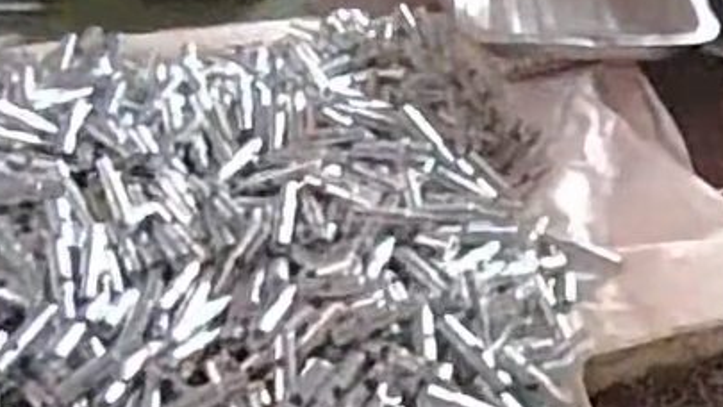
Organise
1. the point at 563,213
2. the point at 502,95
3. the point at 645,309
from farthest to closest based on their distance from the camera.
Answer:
the point at 502,95
the point at 563,213
the point at 645,309

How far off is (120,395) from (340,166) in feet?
0.67

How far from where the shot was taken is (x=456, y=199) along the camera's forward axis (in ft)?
2.21

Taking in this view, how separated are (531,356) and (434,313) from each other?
6.1 centimetres

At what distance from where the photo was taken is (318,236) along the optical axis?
2.087 feet

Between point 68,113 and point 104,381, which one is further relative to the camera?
point 68,113

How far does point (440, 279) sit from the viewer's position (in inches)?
23.96

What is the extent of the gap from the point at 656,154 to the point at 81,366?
40.5 cm

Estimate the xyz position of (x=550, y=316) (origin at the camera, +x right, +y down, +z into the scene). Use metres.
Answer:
(0.114, 0.068, 0.627)

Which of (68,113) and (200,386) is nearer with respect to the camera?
(200,386)

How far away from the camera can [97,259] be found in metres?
0.63

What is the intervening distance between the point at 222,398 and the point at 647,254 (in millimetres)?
282

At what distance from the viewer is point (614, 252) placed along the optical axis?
67.1 cm

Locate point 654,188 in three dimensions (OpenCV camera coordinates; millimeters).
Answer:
(200, -10, 705)

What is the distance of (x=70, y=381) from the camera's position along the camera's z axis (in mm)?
569

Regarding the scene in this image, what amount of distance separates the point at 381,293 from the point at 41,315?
18.8 centimetres

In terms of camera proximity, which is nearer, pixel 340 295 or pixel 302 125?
pixel 340 295

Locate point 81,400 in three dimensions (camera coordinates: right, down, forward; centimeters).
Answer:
(-14.6, 10.3, 56.2)

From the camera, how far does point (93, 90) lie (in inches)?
29.92

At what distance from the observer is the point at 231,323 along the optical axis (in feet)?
1.92

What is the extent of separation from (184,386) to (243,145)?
0.20 metres

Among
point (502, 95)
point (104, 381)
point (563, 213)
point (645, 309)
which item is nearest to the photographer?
point (104, 381)

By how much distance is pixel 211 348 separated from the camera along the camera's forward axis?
58.2 centimetres
